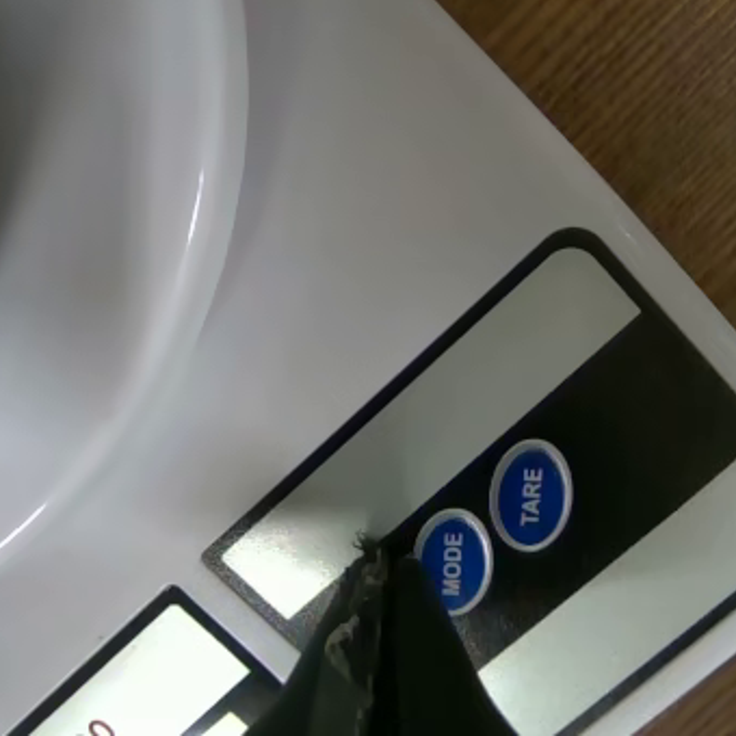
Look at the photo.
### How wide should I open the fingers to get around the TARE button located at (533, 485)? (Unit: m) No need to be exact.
Roughly 0.01 m

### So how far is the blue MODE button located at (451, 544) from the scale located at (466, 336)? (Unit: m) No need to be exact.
Roughly 0.03 m

